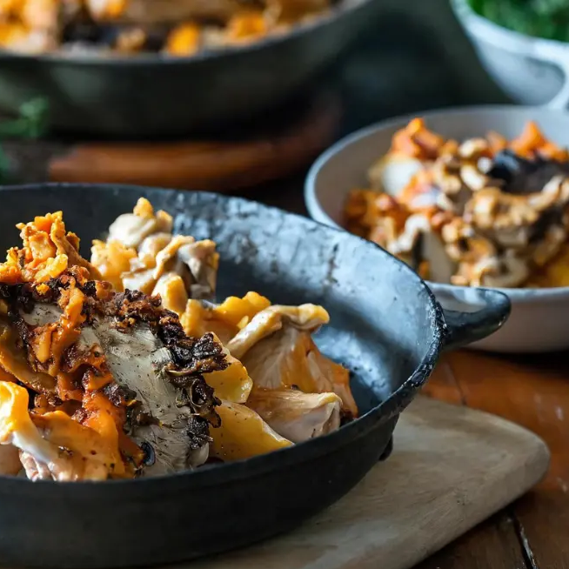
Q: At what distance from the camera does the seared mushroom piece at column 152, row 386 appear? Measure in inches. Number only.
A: 20.7
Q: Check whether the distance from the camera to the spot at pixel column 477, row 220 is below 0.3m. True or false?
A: False
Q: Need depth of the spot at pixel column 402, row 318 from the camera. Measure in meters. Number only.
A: 0.607
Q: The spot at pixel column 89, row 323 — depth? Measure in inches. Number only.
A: 21.0
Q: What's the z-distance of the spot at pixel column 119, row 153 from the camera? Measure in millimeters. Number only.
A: 932
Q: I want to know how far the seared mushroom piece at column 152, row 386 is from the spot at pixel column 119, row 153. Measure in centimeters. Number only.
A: 42.2
